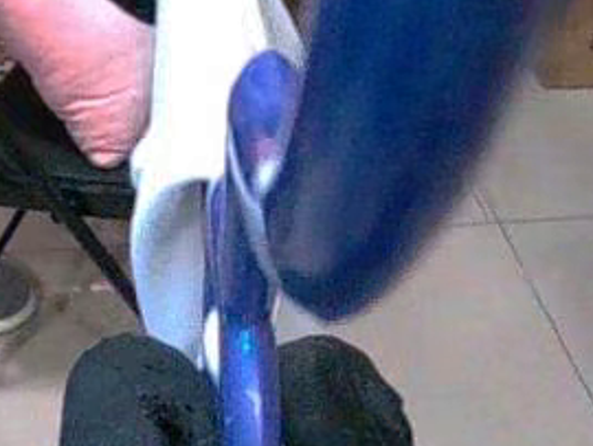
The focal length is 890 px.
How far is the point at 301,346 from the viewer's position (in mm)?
93

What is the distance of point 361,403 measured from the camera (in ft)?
0.272

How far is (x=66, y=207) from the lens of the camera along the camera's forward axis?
3.124ft

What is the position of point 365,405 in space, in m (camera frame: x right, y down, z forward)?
(0.006, 0.017, 0.083)

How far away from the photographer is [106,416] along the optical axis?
74 mm

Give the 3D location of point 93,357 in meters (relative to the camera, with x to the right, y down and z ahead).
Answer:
(-0.020, 0.013, 0.086)

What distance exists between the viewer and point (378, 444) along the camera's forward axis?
0.252 ft

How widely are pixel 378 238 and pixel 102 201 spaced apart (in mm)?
915

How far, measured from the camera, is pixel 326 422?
0.079 meters

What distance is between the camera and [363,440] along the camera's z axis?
3.03 inches

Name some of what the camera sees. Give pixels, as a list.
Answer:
- blue hanger (251, 359)

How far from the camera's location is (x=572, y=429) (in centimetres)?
112.4
